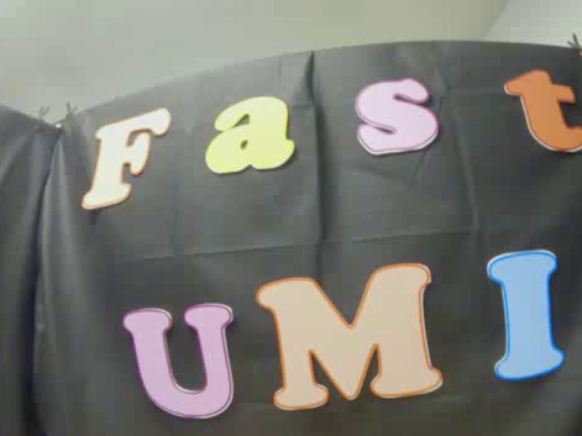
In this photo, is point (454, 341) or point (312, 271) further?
point (312, 271)

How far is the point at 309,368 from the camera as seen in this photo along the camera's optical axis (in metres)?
0.776

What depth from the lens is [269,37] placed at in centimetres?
117.3

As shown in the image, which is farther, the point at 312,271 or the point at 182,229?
the point at 182,229

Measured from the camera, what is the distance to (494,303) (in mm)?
740

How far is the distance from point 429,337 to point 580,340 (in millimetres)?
347

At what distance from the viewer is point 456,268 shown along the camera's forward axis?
780 millimetres

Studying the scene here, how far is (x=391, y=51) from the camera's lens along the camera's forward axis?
1022 mm

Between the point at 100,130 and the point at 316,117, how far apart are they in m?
0.706

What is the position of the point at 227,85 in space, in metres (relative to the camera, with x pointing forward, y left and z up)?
(1.114, 0.190, 0.445)

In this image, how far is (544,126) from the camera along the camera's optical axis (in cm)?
84.2

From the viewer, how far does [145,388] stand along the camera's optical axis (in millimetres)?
864

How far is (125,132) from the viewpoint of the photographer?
1.156 metres

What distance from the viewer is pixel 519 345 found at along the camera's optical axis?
698 millimetres

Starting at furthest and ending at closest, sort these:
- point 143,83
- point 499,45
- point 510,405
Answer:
point 143,83, point 499,45, point 510,405

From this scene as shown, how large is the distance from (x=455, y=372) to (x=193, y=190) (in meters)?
0.779

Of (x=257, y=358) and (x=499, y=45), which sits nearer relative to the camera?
(x=257, y=358)

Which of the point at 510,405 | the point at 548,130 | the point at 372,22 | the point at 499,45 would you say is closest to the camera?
the point at 510,405

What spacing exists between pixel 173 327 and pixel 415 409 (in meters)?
0.584

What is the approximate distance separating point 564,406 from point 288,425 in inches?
24.20

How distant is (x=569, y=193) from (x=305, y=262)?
2.076 ft

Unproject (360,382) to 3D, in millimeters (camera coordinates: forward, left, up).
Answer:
(744, -135, -378)

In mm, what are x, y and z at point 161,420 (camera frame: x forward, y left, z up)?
(832, 338, -537)
